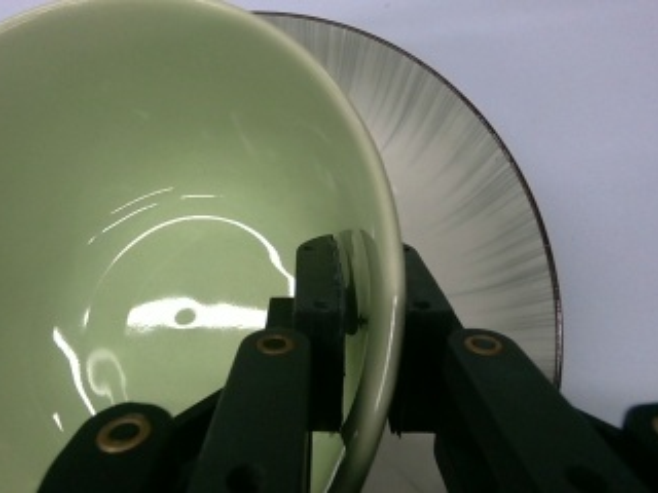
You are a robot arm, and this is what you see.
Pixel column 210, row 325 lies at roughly 4.6 inches from the camera.
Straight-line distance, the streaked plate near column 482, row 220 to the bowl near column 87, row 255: 4.1 inches.
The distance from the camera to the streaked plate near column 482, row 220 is 4.5 inches.
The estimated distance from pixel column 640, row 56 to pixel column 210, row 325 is 6.0 inches.
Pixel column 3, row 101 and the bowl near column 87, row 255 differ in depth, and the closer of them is pixel column 3, row 101.
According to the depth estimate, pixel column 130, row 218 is 4.8 inches from the camera.
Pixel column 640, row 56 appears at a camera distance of 5.5 inches.
